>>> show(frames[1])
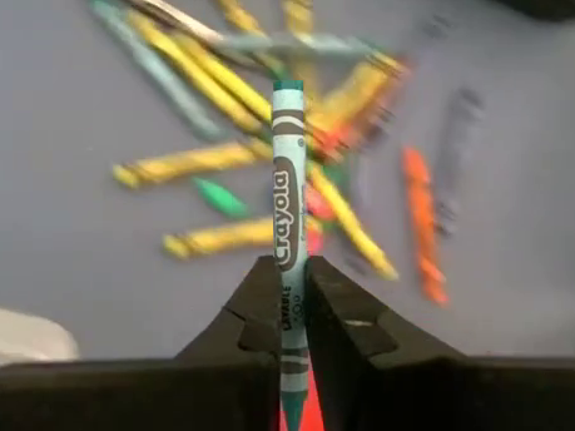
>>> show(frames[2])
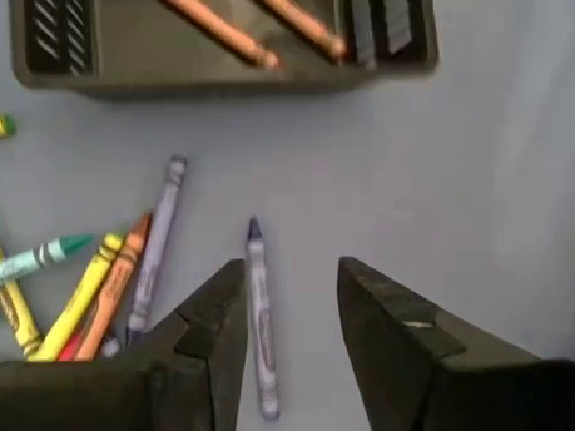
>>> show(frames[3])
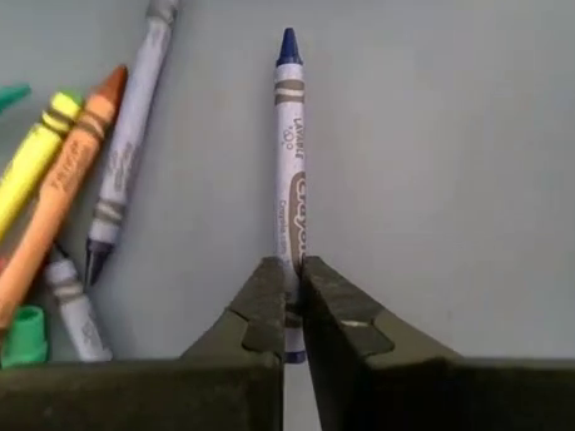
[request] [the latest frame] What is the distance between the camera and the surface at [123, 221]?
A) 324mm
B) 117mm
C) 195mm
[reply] B
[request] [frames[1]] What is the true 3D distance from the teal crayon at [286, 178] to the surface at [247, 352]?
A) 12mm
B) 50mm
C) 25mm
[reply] B
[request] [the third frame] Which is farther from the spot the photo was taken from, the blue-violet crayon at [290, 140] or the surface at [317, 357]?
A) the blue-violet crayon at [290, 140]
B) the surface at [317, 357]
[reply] A
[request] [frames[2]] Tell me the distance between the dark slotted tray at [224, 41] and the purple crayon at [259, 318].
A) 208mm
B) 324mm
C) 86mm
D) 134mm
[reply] D
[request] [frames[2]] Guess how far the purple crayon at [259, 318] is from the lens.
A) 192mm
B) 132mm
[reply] A
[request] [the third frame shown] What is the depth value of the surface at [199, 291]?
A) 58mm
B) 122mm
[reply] B
